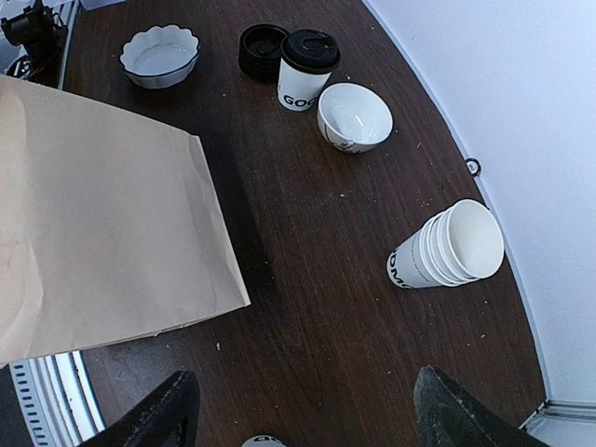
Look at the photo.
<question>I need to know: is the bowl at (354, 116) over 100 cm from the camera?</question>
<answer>No.</answer>
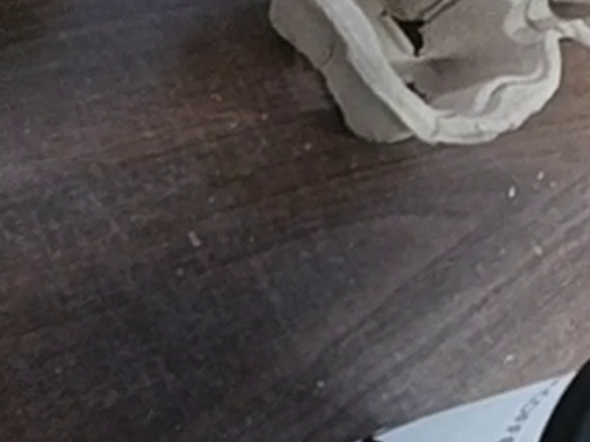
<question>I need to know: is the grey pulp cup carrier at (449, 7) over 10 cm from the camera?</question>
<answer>Yes.</answer>
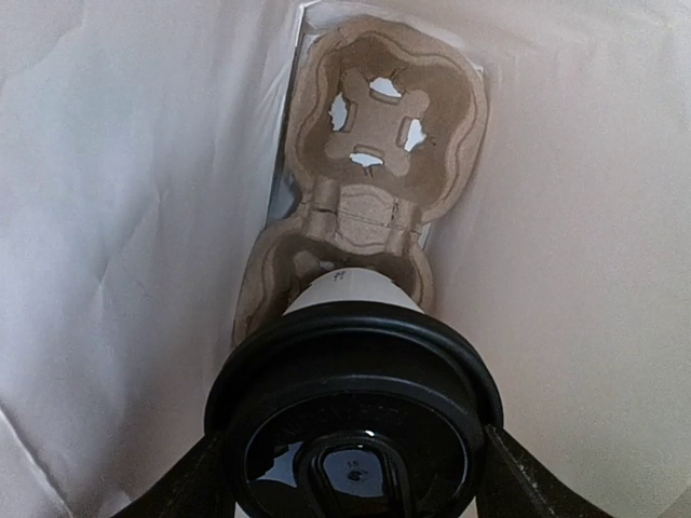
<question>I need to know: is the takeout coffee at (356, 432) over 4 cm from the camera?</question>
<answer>Yes.</answer>
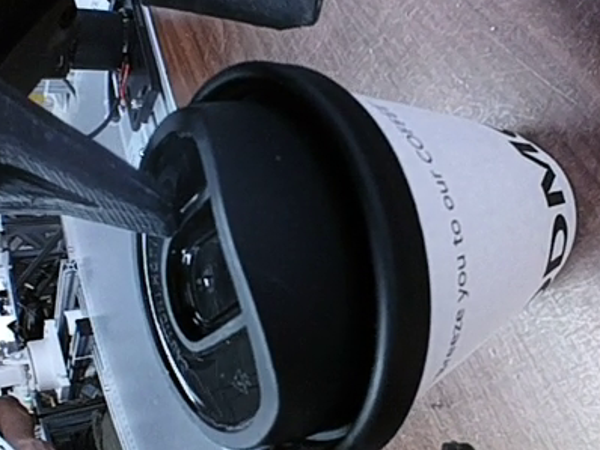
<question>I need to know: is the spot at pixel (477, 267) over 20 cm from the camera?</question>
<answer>No.</answer>
